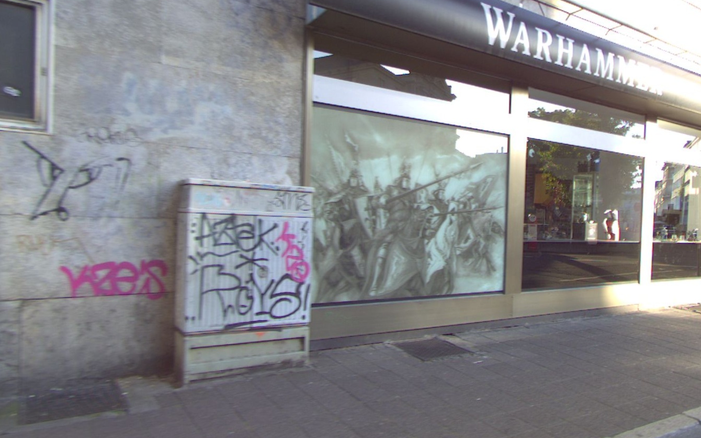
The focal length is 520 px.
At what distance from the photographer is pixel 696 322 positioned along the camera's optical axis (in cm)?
719

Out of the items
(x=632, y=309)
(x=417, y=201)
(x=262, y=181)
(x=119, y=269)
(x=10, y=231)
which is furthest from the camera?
(x=632, y=309)

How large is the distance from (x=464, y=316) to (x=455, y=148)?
76.8 inches

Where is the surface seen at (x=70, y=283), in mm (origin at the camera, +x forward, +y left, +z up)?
(4056, 2152, -476)

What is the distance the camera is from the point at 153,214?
14.4 ft

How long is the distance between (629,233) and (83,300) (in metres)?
7.83

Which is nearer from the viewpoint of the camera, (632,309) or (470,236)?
(470,236)

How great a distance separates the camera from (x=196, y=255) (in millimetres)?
4200

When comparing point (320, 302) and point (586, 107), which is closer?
point (320, 302)

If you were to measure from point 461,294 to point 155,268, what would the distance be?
3.47 meters

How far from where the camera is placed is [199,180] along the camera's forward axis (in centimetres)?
423

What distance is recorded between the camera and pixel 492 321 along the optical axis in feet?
21.1

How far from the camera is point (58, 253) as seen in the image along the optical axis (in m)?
4.01

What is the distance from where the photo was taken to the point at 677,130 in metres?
9.72

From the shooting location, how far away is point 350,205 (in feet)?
17.7

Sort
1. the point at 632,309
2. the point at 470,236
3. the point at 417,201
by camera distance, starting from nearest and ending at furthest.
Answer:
the point at 417,201 < the point at 470,236 < the point at 632,309

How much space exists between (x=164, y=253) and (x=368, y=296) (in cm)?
207

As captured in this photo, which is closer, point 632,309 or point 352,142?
point 352,142

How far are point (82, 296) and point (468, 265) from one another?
4.16 m

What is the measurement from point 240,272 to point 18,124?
193 centimetres

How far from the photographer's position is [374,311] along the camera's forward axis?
5.52 meters

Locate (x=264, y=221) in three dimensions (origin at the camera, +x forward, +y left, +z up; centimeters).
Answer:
(452, 74, -2)

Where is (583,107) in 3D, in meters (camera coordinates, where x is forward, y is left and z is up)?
(8.21, -3.77, 1.73)
